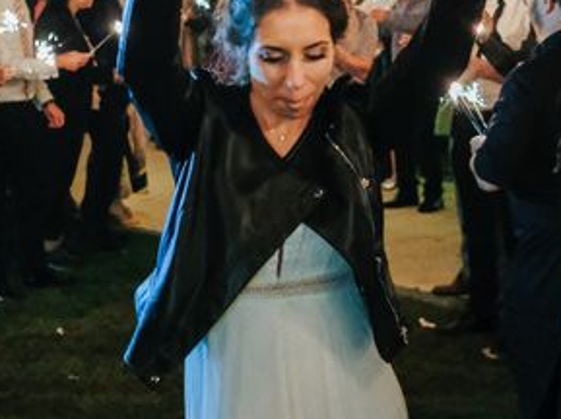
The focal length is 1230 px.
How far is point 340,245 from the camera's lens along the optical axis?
319 centimetres

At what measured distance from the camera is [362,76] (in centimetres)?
934

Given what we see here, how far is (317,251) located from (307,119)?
374mm

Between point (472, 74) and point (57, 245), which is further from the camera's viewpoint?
point (57, 245)

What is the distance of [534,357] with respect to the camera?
484 cm

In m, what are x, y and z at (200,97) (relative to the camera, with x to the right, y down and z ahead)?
(-0.21, -0.30, 3.27)

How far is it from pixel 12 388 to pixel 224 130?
4329 millimetres

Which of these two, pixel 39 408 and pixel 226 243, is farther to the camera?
pixel 39 408

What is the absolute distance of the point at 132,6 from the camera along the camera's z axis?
300cm

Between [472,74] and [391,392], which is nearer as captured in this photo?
[391,392]

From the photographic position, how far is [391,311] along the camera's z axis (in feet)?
10.6

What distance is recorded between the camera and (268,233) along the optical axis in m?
3.18

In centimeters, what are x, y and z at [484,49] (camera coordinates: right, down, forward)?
(128, -101, 764)

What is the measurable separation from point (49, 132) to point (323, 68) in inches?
267

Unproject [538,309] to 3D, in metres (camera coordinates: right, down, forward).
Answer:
(1.03, 0.40, 4.85)

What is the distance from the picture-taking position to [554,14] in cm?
520

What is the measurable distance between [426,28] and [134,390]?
4304 millimetres

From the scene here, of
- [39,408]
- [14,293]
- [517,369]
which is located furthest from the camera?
[14,293]

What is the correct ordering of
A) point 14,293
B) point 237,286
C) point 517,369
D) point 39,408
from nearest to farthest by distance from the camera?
point 237,286
point 517,369
point 39,408
point 14,293

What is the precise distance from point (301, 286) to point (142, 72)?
697 millimetres

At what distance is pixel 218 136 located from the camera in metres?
3.25

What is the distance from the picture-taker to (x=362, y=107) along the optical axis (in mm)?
3429

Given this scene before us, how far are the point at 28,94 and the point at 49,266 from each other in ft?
4.39
